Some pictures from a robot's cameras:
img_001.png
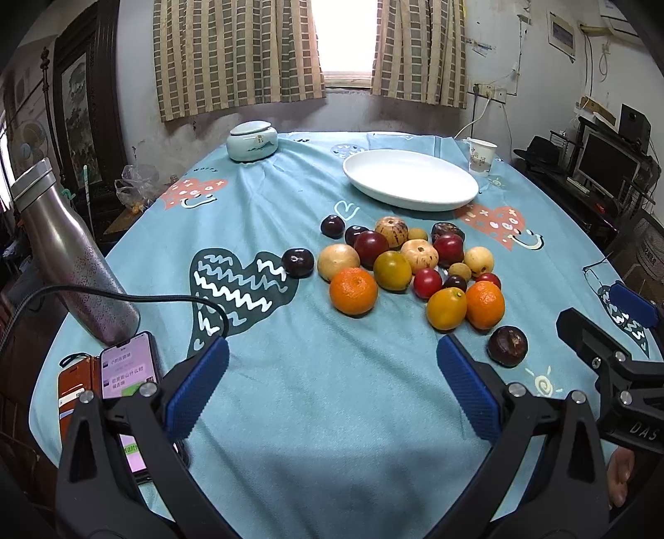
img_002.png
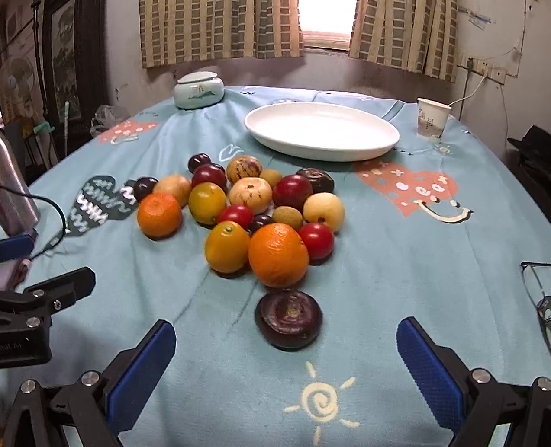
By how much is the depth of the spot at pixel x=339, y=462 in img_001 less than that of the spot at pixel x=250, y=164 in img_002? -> 15.9 centimetres
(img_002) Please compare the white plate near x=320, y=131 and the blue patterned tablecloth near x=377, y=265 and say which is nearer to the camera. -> the blue patterned tablecloth
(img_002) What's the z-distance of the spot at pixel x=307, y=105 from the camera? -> 50.9 centimetres
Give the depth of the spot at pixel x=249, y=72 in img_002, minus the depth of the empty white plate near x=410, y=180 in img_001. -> 70.8 centimetres
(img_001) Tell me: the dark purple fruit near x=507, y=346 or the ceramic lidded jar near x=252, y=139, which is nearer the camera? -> the dark purple fruit
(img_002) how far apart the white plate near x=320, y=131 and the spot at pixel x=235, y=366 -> 41.3 centimetres
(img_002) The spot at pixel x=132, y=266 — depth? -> 21.3 centimetres
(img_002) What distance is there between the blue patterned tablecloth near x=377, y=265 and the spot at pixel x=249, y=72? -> 126.5 centimetres
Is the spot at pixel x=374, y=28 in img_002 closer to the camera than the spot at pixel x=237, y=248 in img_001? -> nope
